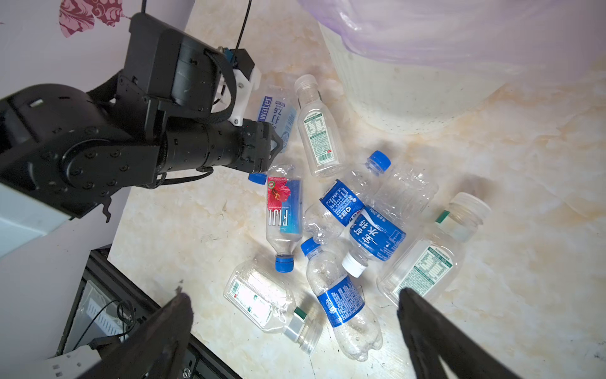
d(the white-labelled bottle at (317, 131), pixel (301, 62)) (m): 0.173
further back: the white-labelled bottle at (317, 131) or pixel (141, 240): pixel (141, 240)
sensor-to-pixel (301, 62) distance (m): 0.415
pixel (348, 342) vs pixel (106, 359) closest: pixel (106, 359)
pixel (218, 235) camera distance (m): 0.435
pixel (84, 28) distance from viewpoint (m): 0.434
